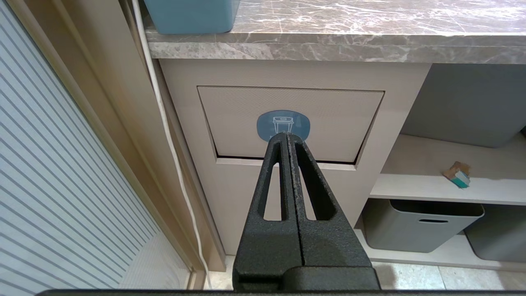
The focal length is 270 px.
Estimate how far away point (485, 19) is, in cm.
33.4
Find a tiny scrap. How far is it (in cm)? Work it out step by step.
Position in the image: (457, 174)
Edges: (451, 166), (469, 181)
Apparent size = sqrt((469 - 451)^2 + (181 - 166)^2) = 23 px
True size ≈ 5.6 cm
Depth = focal length * true size / apparent size = 270 * 5.6 / 23 = 65.7 cm
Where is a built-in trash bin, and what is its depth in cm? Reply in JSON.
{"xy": [409, 225], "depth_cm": 78.9}
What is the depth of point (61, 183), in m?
0.35
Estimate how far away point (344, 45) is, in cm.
32.8
